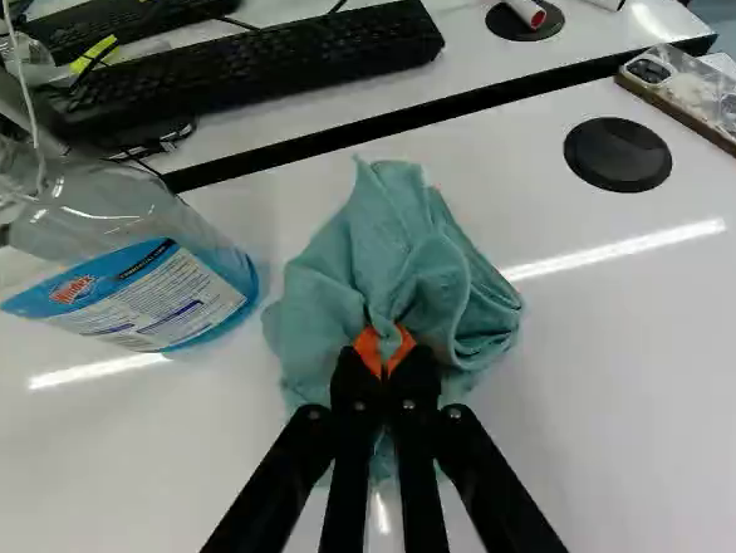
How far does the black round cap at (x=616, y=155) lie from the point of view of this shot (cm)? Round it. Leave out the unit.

26

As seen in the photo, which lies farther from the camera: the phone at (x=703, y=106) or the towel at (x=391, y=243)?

phone

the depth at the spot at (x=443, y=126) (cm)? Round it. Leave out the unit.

31

